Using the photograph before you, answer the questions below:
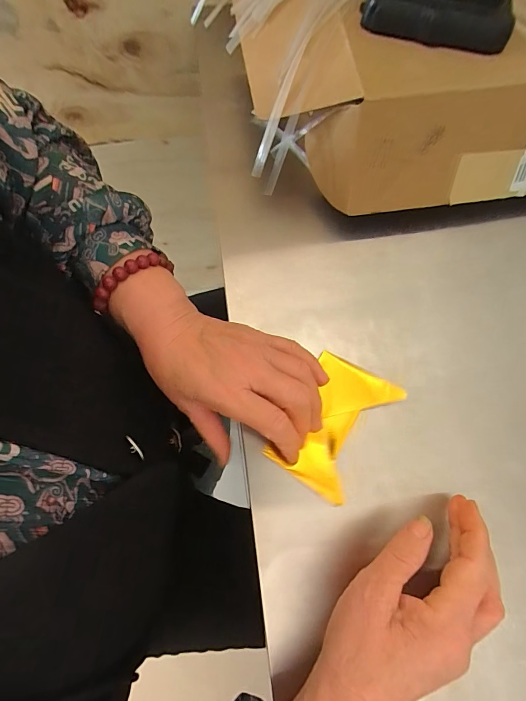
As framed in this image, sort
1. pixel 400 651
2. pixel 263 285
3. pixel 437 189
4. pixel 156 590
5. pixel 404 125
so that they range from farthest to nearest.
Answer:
pixel 263 285 → pixel 156 590 → pixel 437 189 → pixel 404 125 → pixel 400 651

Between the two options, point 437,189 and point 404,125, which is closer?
point 404,125

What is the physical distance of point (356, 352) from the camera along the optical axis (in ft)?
1.019

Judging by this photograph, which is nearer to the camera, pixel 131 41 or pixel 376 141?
pixel 376 141

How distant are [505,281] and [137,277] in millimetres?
319

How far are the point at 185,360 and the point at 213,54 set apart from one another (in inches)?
14.90

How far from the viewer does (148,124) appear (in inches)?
22.05

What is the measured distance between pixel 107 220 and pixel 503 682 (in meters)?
0.435

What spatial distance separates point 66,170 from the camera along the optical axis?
0.283 meters

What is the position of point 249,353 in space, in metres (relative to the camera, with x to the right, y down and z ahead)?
(-0.010, 0.003, 0.263)

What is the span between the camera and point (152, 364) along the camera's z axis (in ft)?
0.889

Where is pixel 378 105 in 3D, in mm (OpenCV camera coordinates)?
(83, -177, 274)

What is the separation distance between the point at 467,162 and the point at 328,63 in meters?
0.139

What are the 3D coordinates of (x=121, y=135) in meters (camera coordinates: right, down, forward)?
(-0.217, -0.325, 0.566)

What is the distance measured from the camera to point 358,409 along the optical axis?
0.295 metres

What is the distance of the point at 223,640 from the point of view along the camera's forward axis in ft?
1.293

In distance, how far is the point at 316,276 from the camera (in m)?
0.919

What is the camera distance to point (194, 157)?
23.74 inches

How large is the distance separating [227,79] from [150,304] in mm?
325

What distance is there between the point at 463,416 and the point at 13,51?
0.624m

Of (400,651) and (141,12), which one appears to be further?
(141,12)

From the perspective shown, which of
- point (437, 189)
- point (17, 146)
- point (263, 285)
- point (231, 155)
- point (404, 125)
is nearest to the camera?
point (17, 146)

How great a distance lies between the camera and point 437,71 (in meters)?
0.281
